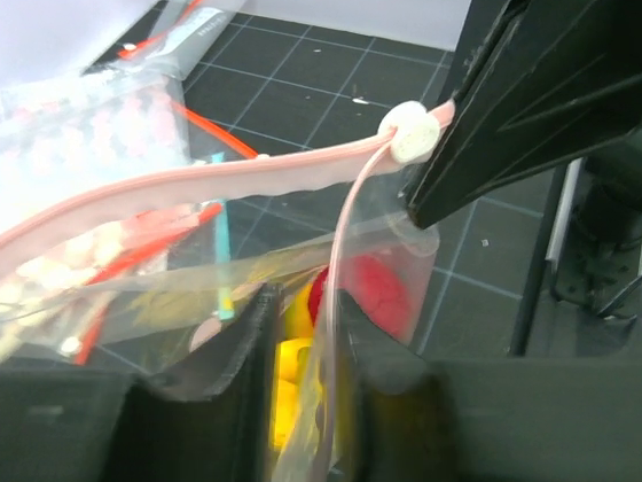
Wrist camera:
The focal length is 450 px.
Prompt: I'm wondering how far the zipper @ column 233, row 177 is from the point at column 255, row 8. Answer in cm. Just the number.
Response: 73.8

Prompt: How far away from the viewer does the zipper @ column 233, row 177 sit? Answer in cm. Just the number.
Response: 12.6

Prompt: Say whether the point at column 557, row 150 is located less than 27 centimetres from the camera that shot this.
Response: yes

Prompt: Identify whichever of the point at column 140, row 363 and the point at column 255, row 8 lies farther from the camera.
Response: point at column 255, row 8

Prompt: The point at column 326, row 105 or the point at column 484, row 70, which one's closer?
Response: point at column 484, row 70

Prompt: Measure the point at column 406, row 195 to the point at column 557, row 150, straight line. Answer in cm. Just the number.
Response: 5.2

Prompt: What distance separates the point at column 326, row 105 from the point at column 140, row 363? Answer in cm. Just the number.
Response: 38.9

